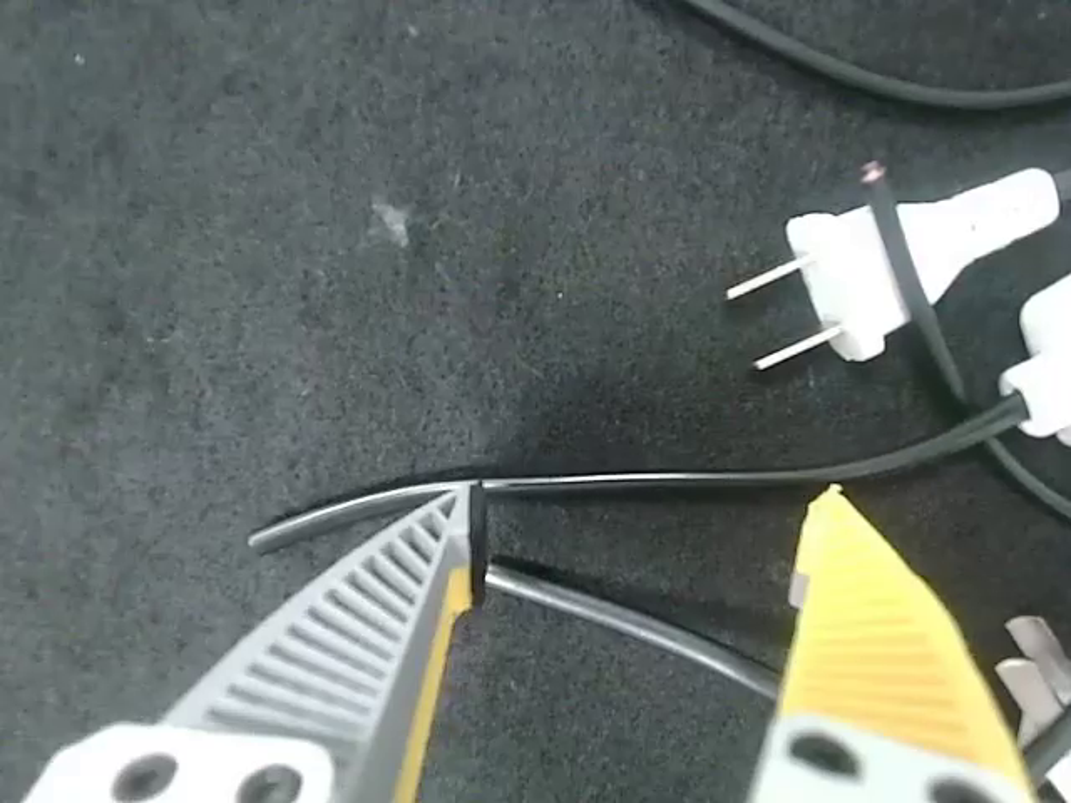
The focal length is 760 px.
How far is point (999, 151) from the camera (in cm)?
12.3
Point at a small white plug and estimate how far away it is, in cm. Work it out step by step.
Location: (1040, 380)
Edges: (1035, 295), (1035, 435)
Apparent span = 435 - 295 = 140 px
True span ≈ 2.2 cm
Depth = focal length · true span / apparent span = 760 · 2.2 / 140 = 11.9 cm
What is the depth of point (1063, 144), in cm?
12.3
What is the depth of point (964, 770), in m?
0.07
